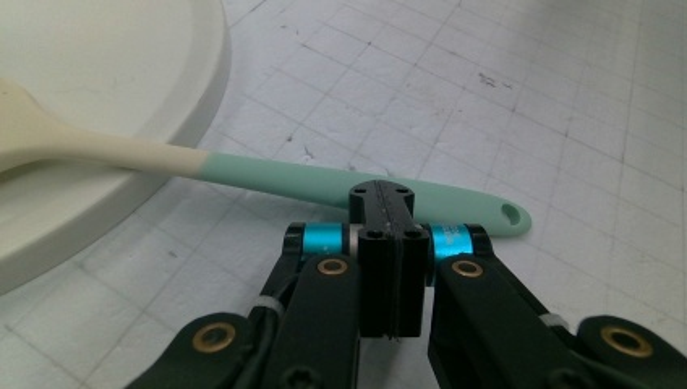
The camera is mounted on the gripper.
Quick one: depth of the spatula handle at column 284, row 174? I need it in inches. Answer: 4.1 in
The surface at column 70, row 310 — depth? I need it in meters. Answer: 0.092 m
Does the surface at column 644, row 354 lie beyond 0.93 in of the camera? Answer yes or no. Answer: Yes
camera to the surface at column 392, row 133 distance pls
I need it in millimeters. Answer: 136 mm
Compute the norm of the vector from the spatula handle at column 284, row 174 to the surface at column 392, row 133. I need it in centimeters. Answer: 5.2 cm
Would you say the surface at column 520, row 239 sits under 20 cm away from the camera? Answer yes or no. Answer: Yes
